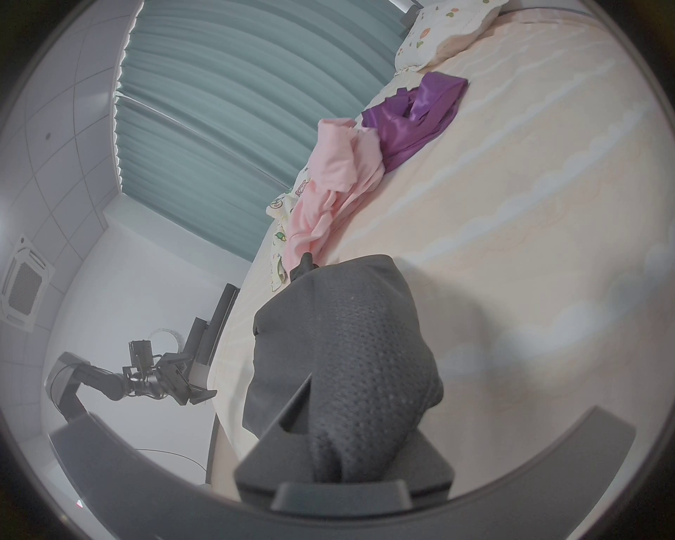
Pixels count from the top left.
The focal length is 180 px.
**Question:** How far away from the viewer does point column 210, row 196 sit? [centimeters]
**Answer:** 179.9 centimeters.

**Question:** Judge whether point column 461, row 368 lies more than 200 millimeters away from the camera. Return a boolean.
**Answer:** False

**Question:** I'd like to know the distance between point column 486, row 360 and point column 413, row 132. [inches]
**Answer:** 9.5 inches.

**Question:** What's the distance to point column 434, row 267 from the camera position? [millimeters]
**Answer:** 116 millimeters.

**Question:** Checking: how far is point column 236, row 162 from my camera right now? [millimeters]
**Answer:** 1475 millimeters.

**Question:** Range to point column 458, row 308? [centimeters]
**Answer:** 9.0 centimeters.

